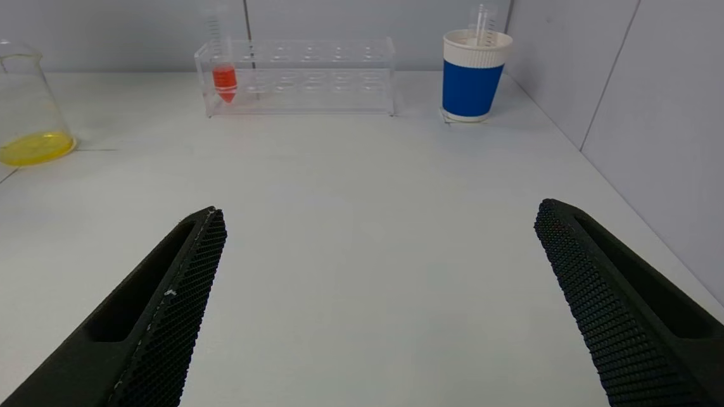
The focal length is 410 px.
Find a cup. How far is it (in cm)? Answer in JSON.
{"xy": [474, 62], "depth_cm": 44.9}
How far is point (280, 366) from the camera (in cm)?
24.2
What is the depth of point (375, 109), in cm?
52.8
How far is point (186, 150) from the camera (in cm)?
45.0
